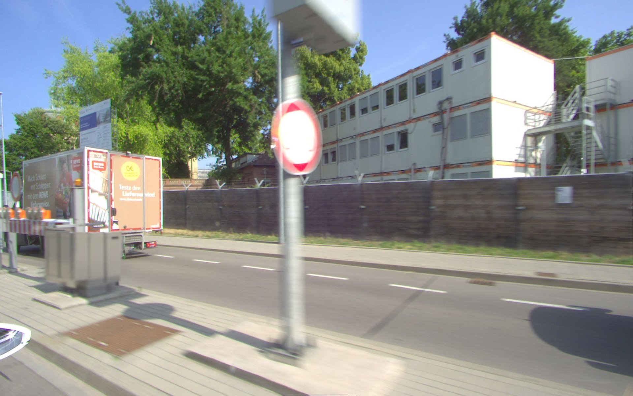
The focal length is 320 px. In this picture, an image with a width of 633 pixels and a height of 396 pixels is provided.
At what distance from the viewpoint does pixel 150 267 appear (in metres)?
8.45

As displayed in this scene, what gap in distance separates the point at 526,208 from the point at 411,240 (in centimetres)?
342

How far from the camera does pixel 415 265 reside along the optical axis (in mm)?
7850

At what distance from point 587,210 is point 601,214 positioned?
297mm

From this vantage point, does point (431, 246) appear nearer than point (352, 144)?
Yes

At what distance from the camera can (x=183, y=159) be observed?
57.9 metres

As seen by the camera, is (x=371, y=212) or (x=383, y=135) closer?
(x=371, y=212)

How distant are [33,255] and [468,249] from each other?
45.0ft

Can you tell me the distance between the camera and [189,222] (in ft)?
55.8

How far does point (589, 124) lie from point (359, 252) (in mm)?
13127

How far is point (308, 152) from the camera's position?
284 centimetres

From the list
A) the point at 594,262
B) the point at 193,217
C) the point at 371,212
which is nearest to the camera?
the point at 594,262

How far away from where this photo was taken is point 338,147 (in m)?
25.1

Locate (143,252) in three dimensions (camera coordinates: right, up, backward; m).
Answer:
(-5.87, -1.60, -10.99)

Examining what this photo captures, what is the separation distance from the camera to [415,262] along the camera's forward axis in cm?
813

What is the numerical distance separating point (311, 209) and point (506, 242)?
6833 millimetres

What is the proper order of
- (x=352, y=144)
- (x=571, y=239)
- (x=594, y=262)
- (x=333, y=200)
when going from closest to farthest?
(x=594, y=262) → (x=571, y=239) → (x=333, y=200) → (x=352, y=144)

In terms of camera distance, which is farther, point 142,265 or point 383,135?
point 383,135

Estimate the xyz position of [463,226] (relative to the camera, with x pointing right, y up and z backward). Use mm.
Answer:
(4578, -661, -10089)

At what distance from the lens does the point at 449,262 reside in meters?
8.06

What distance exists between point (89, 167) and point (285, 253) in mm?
5611

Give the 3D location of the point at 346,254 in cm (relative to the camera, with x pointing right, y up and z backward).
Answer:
(87, -142, -940)

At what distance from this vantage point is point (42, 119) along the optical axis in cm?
5320
